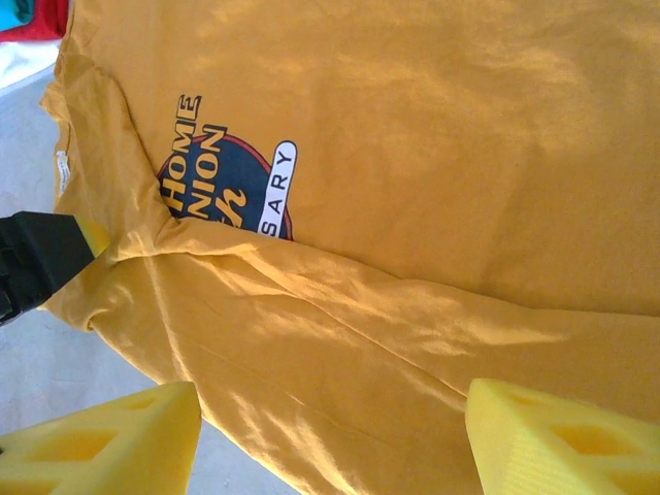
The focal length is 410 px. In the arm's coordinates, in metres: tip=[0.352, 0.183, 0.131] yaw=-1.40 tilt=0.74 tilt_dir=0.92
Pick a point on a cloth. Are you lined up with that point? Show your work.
Cloth: pixel (369, 205)
Spot straight below the gripper: (454, 336)
Offset right in the image ≈ -0.045 m
Offset up in the image ≈ 0.066 m
Image right, in the arm's axes = (cos(yaw), sin(yaw)) = (cos(-1.40), sin(-1.40)) = (0.170, -0.985)
Image up, in the arm's axes = (-sin(yaw), cos(yaw)) = (0.985, 0.170)
Move = offset right × image right + offset up × image up = -0.045 × (0.170, -0.985) + 0.066 × (0.985, 0.170) = (0.057, 0.056) m
New position = tip + move = (0.352, 0.183) + (0.057, 0.056) = (0.409, 0.239) m
Length of the move = √(0.057² + 0.056²) = 0.080 m
Lined up (within 0.02 m)? 0.080 ≥ 0.02, so no
